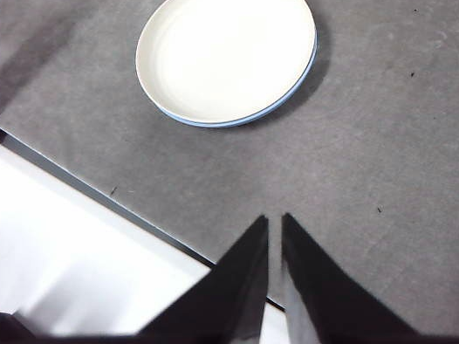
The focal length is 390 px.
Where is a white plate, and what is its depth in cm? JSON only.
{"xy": [224, 47], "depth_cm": 46.1}
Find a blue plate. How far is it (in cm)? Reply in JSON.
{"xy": [279, 102], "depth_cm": 39.6}
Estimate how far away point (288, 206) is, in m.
0.361
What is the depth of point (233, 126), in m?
0.417
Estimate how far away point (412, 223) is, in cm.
33.2
